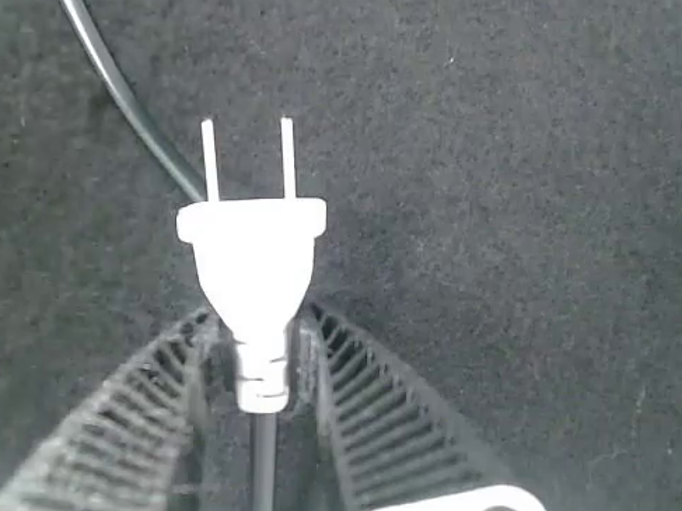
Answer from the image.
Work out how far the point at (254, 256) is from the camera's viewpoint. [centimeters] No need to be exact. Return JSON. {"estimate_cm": 11}
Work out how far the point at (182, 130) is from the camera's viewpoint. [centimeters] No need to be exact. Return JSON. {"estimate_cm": 15}
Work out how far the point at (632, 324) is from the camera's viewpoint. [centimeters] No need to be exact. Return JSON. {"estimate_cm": 16}
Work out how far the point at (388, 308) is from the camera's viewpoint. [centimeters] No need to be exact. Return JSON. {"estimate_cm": 16}
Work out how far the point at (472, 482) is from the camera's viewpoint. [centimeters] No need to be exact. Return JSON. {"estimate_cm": 9}
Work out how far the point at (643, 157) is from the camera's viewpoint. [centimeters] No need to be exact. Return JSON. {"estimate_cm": 17}
